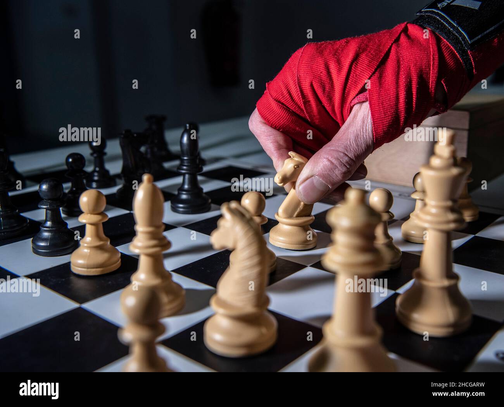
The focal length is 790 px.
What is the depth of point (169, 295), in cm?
40.9
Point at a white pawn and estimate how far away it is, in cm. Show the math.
Pixel: (94, 238)
Edges: (92, 189), (95, 275)
Apparent size = √((95 - 92)² + (275 - 189)²) = 86 px
Real size ≈ 5.0 cm
Depth = focal length × real size / apparent size = 790 × 5.0 / 86 = 45.9 cm
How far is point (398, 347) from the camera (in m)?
0.381
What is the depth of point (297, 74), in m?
0.492
